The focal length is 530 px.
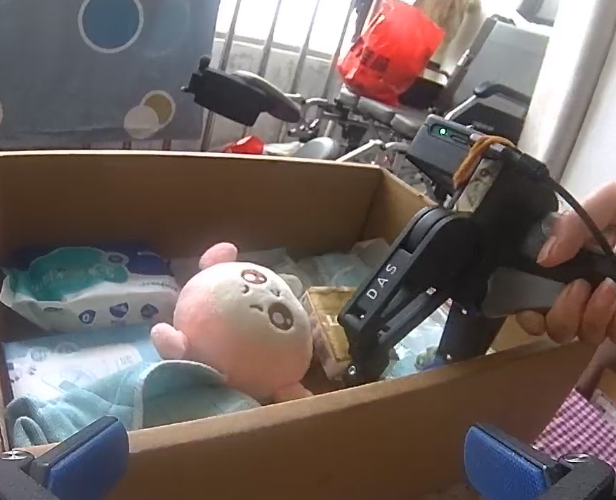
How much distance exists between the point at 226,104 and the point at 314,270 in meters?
0.951

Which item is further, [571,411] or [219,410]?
[571,411]

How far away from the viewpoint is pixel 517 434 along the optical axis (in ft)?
1.050

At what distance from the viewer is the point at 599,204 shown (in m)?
0.243

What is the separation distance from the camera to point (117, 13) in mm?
1436

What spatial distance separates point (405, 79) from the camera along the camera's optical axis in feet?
4.740

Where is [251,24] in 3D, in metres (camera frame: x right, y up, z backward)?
(-0.189, 0.784, -1.707)

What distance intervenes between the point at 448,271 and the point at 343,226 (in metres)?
0.256

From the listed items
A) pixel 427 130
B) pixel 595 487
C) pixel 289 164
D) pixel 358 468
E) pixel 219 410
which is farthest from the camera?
pixel 289 164

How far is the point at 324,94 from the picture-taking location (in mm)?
1966

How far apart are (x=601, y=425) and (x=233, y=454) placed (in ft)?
1.306

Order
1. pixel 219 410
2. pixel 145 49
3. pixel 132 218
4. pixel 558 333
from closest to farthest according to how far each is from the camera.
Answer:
pixel 558 333 < pixel 219 410 < pixel 132 218 < pixel 145 49

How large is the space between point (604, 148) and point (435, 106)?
78.1 centimetres

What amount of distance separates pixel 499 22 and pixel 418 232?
167.0 centimetres

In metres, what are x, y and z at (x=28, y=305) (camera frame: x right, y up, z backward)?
(-0.175, -0.032, -0.297)

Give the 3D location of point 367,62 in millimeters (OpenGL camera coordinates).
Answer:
(168, 530, -1414)

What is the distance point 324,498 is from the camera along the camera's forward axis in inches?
8.83

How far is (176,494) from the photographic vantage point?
0.544 feet

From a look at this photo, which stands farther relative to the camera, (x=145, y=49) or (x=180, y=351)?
(x=145, y=49)

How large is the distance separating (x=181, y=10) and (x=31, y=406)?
157.4cm

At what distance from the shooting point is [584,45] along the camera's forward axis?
37.87 inches

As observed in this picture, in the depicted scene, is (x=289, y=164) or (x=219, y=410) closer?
(x=219, y=410)

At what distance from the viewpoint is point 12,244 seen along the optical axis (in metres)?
0.346
